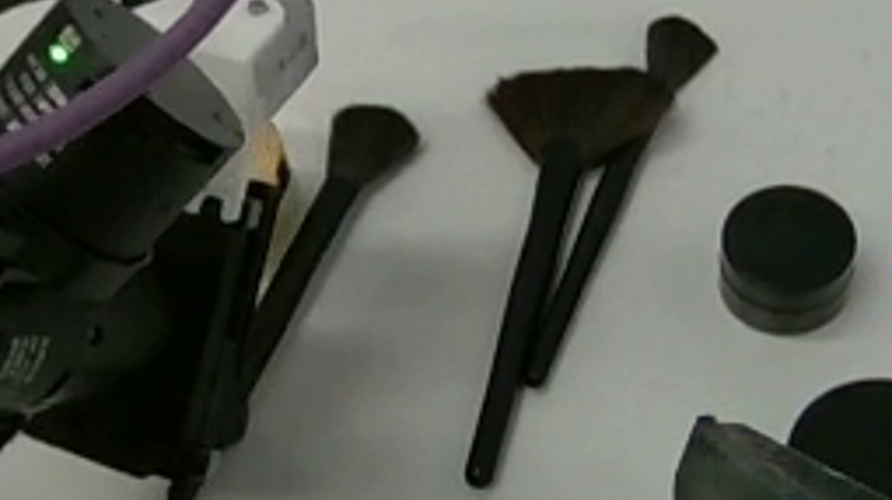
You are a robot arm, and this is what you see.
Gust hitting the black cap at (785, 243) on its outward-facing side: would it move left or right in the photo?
left
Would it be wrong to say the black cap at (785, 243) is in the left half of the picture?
yes
